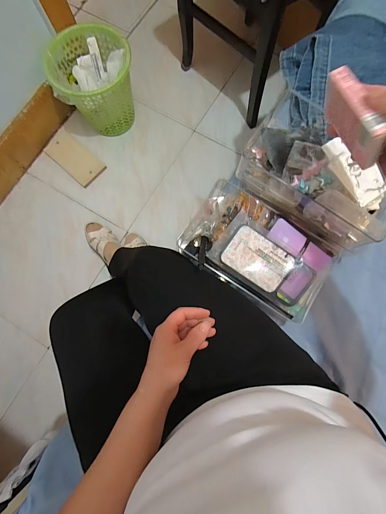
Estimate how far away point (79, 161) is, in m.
1.04
